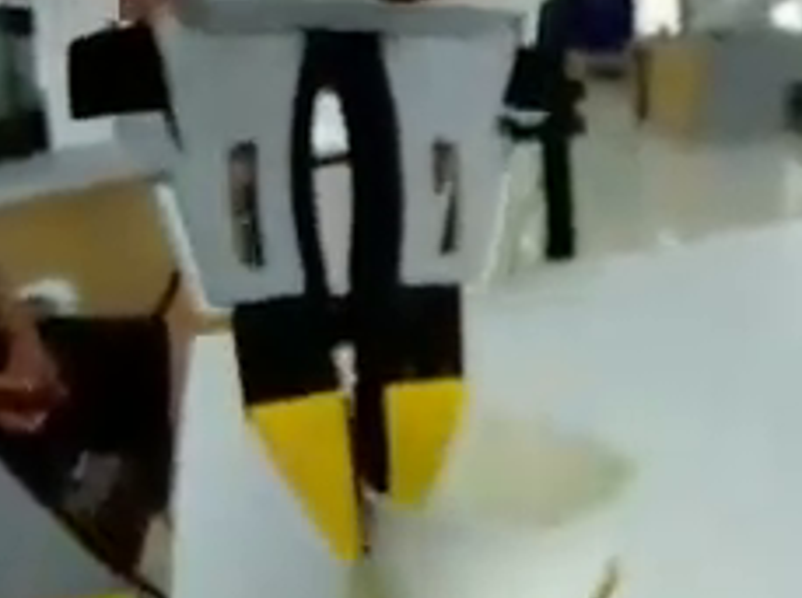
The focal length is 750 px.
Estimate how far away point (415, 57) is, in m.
0.164
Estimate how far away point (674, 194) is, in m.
3.864
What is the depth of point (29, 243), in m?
1.671
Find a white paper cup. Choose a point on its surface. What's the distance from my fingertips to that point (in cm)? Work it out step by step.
Where the fingertips would meet: pixel (576, 593), depth ≈ 12.8 cm
White paper cup: pixel (513, 543), depth ≈ 15.3 cm
Ahead = object depth − fingertip depth = 15.3 − 12.8 = 2.5 cm
Right of the fingertips ≈ -1.2 cm
Down from the fingertips ≈ -0.1 cm
Straight-line distance = √(ahead² + right² + down²) = √(2.5² + (-1.2)² + (-0.1)²) = 2.8 cm
